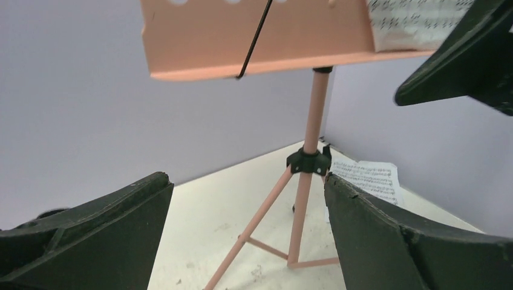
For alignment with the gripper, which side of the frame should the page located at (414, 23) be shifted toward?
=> left
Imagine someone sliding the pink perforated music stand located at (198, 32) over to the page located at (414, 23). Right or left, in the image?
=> right
